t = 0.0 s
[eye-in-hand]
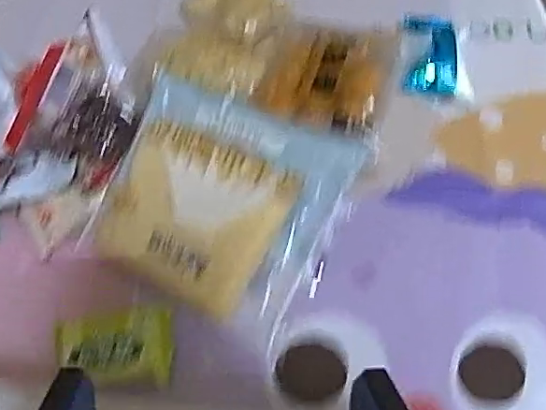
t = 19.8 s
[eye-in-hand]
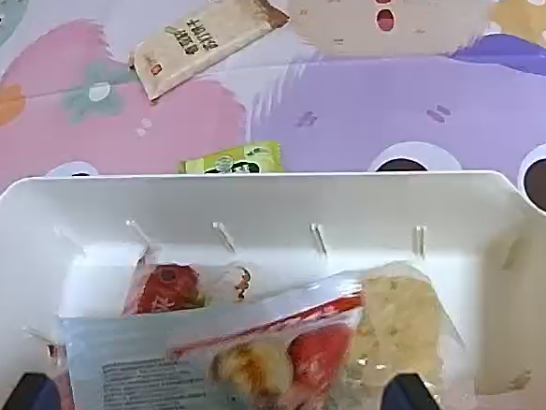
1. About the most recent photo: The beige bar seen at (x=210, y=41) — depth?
44.9 centimeters
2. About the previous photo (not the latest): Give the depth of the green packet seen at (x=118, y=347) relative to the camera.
31.8 centimeters
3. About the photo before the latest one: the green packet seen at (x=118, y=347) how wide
4.4 centimeters
